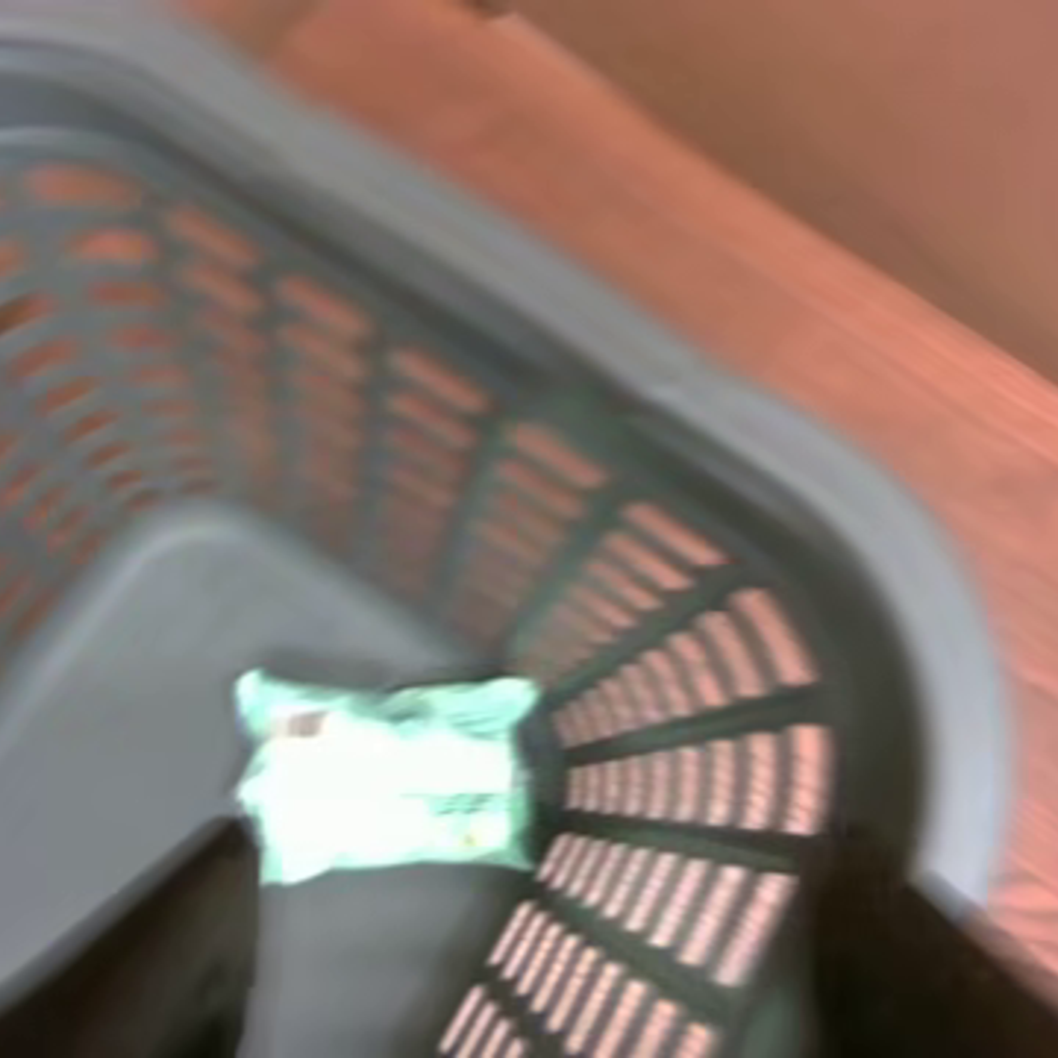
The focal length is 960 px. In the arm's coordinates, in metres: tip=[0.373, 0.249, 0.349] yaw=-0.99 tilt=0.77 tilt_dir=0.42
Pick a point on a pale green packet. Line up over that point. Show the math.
Pale green packet: pixel (383, 783)
Going straight down, the gripper lands at: (397, 835)
Error right in the image ≈ -0.007 m
Error up in the image ≈ 0.020 m
Image right, in the arm's axes = (cos(yaw), sin(yaw)) = (cos(-0.99), sin(-0.99)) = (0.549, -0.836)
Image up, in the arm's axes = (-sin(yaw), cos(yaw)) = (0.836, 0.549)
Move = error right × image right + error up × image up = -0.007 × (0.549, -0.836) + 0.020 × (0.836, 0.549) = (0.013, 0.017) m
Target = tip + move = (0.373, 0.249) + (0.013, 0.017) = (0.386, 0.266) m
Distance to move = √(0.013² + 0.017²) = 0.021 m
Lined up to begin with (within 0.02 m)? 0.021 ≥ 0.02, so no
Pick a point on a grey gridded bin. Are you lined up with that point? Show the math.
Grey gridded bin: pixel (95, 401)
Going straight down, the gripper lands at: (397, 835)
Error right in the image ≈ -0.114 m
Error up in the image ≈ 0.142 m
Image right, in the arm's axes = (cos(yaw), sin(yaw)) = (cos(-0.99), sin(-0.99)) = (0.549, -0.836)
Image up, in the arm's axes = (-sin(yaw), cos(yaw)) = (0.836, 0.549)
Move = error right × image right + error up × image up = -0.114 × (0.549, -0.836) + 0.142 × (0.836, 0.549) = (0.056, 0.173) m
Target = tip + move = (0.373, 0.249) + (0.056, 0.173) = (0.429, 0.422) m
Distance to move = √(0.056² + 0.173²) = 0.182 m
Lined up (within 0.02 m)? 0.182 ≥ 0.02, so no
